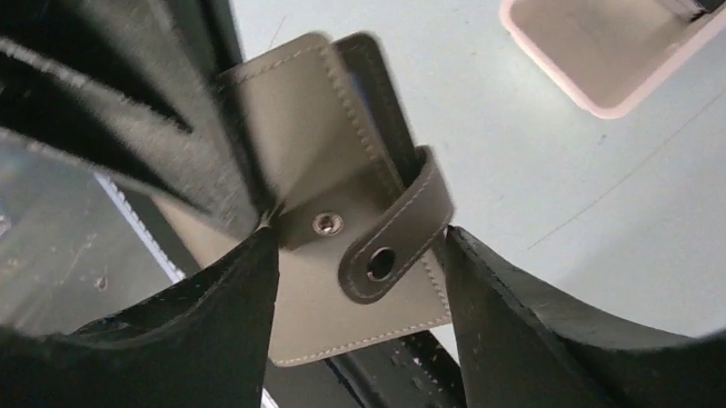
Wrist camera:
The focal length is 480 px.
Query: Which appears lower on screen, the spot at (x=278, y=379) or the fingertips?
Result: the spot at (x=278, y=379)
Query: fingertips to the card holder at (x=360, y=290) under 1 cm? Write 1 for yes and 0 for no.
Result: 0
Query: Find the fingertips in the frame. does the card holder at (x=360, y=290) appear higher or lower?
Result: lower
